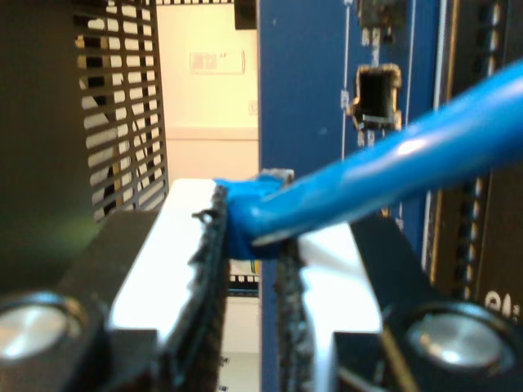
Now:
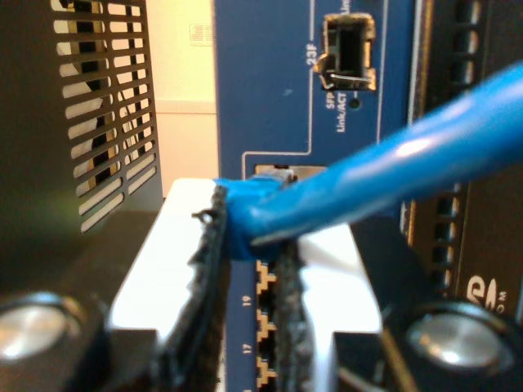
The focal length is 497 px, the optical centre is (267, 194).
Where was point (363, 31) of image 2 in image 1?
[391, 80]
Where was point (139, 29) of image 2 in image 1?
[151, 63]
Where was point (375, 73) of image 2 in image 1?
[401, 116]
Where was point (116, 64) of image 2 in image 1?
[131, 96]
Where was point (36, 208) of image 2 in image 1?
[58, 234]
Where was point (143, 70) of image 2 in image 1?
[154, 101]
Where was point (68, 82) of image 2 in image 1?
[88, 113]
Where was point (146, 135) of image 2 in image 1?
[156, 162]
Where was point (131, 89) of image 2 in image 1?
[143, 120]
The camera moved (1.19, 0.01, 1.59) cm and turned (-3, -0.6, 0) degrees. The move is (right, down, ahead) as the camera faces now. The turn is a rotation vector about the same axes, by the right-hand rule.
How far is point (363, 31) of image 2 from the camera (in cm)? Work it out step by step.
Match in image 1: (391, 80)
Lens distortion: small
With the camera's turn undone = (391, 80) rotated by (3, 0.6, 0) degrees = (398, 52)
Disparity in x = 398 - 363 = 35 px
Pixels from centre = 398 - 267 = 131 px
Depth = (focal length × move right - pixels from centre × move ahead) / disparity = (497 × 1.19 - 131 × 1.59) / 35 = (591.43 - 208.29) / 35 = 383.14 / 35 = 10.9 cm
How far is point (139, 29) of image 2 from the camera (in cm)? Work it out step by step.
Match in image 1: (151, 63)
Lens distortion: small
With the camera's turn undone = (151, 63) rotated by (3, 0.6, 0) degrees = (155, 35)
Disparity in x = 155 - 139 = 16 px
Pixels from centre = 155 - 267 = -112 px
Depth = (focal length × move right - pixels from centre × move ahead) / disparity = (497 × 1.19 - (-112) × 1.59) / 16 = (591.43 - (-178.08)) / 16 = 769.51 / 16 = 48.1 cm
